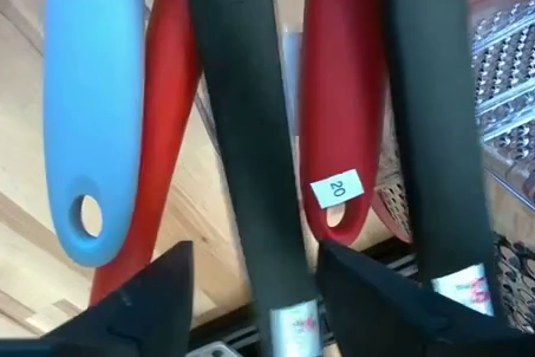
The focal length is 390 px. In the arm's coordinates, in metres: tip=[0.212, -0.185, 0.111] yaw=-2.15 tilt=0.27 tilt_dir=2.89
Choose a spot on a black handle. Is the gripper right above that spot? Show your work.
Black handle: at (253, 198)
Going straight down, the gripper lands at: (263, 259)
Gap right in the picture ≈ -0.005 m
Gap up in the picture ≈ 0.023 m
Picture right, in the arm's axes = (cos(yaw), sin(yaw)) = (cos(-2.15), sin(-2.15)) = (-0.547, -0.837)
Picture up, in the arm's axes = (-sin(yaw), cos(yaw)) = (0.837, -0.547)
Move = gap right × picture right + gap up × picture up = -0.005 × (-0.547, -0.837) + 0.023 × (0.837, -0.547) = (0.022, -0.008) m
Target = tip + move = (0.212, -0.185) + (0.022, -0.008) = (0.234, -0.193) m
Distance to move = √(0.022² + (-0.008)²) = 0.023 m
Lined up (within 0.02 m)? 0.023 ≥ 0.02, so no
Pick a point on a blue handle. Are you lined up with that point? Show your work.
Blue handle: at (93, 116)
Going straight down, the gripper lands at: (263, 259)
Gap right in the picture ≈ -0.040 m
Gap up in the picture ≈ 0.042 m
Picture right, in the arm's axes = (cos(yaw), sin(yaw)) = (cos(-2.15), sin(-2.15)) = (-0.547, -0.837)
Picture up, in the arm's axes = (-sin(yaw), cos(yaw)) = (0.837, -0.547)
Move = gap right × picture right + gap up × picture up = -0.040 × (-0.547, -0.837) + 0.042 × (0.837, -0.547) = (0.057, 0.011) m
Target = tip + move = (0.212, -0.185) + (0.057, 0.011) = (0.269, -0.174) m
Distance to move = √(0.057² + 0.011²) = 0.058 m
Lined up (within 0.02 m)? 0.058 ≥ 0.02, so no
